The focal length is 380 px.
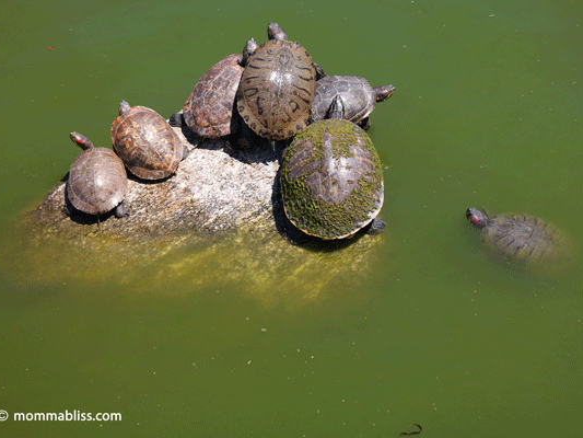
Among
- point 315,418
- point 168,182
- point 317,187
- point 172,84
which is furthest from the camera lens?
point 172,84

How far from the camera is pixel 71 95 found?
20.5ft

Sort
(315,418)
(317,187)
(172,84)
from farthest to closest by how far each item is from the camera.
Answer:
1. (172,84)
2. (317,187)
3. (315,418)

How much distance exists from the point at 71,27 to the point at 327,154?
592cm

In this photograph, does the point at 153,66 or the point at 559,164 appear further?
the point at 153,66

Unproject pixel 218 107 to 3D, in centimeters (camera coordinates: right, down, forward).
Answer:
(-96, -146, 508)

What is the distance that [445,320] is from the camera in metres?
4.07

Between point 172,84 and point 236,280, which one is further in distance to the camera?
point 172,84

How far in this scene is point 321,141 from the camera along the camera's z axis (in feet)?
14.3

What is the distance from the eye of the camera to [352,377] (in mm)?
3789

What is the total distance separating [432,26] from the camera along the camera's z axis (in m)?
6.60

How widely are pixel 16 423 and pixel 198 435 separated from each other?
1740 millimetres

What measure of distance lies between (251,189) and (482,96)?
12.6 feet

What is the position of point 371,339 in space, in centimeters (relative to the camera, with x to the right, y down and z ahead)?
(84, 126, 399)

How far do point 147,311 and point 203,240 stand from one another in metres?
1.03

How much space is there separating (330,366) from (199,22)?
245 inches

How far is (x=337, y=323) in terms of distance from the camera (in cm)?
410

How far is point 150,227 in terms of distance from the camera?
16.0ft

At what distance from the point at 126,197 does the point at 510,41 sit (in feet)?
21.4

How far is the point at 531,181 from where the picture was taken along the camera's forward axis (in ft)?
16.6

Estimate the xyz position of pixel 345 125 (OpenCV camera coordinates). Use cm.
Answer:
(65, -113, 463)

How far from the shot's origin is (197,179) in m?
5.06

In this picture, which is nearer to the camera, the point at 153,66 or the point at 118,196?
the point at 118,196
